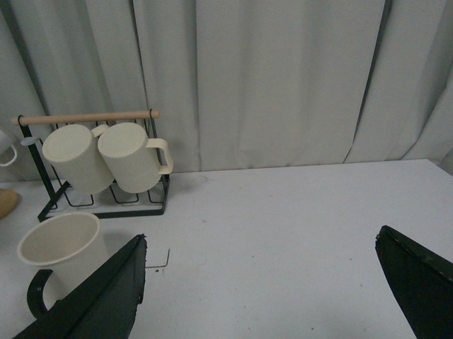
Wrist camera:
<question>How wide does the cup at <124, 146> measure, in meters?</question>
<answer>0.092 m.</answer>
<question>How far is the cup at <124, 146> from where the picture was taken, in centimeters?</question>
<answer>42.3 cm.</answer>
